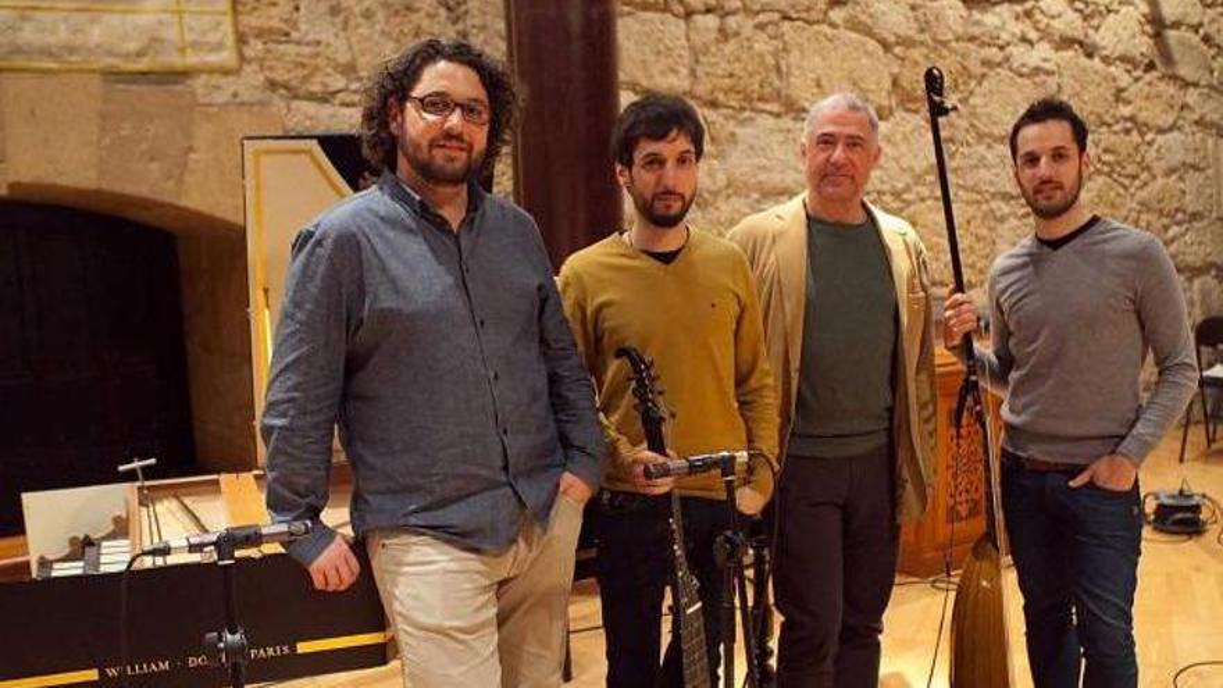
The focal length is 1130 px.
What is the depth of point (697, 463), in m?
1.84
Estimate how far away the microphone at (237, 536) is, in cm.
164.5
